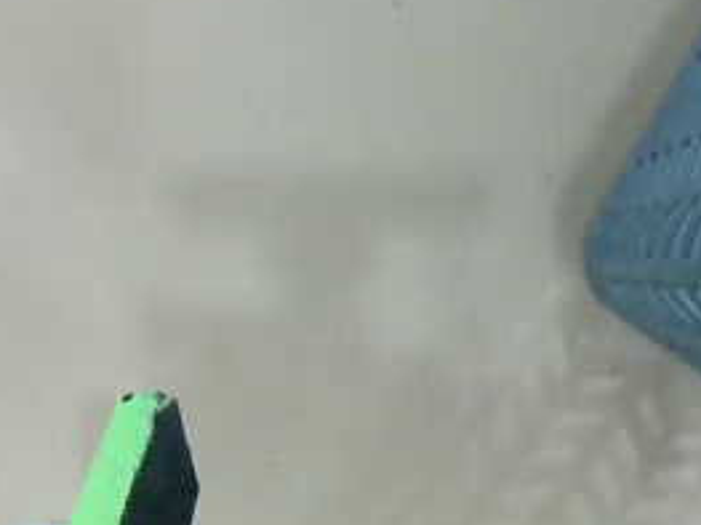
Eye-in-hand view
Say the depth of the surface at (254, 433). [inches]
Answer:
9.7 inches
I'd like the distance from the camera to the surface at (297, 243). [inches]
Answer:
9.7 inches
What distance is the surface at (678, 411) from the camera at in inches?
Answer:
9.9 inches
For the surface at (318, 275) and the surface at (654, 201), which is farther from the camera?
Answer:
The surface at (318, 275)
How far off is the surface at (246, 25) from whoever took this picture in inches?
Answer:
9.7 inches
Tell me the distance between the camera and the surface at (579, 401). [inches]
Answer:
9.8 inches
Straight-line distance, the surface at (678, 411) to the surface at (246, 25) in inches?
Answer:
6.1 inches
